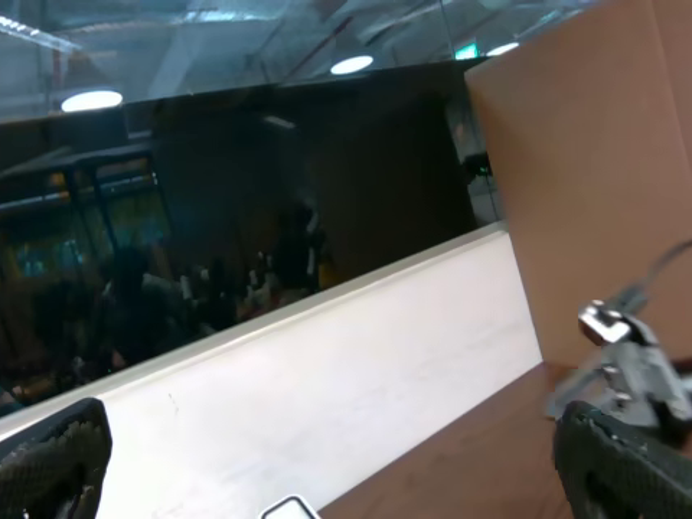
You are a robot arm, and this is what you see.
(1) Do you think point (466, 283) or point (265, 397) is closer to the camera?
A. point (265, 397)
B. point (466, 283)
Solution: A.
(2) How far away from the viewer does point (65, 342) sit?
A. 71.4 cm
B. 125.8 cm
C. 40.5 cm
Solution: A.
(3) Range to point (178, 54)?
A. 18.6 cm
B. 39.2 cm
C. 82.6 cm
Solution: C.
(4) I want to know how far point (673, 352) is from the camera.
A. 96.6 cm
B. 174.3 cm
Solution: A.
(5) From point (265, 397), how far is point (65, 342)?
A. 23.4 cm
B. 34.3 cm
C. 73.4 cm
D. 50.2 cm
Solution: B.
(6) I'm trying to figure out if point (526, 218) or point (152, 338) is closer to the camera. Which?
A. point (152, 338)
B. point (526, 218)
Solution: A.
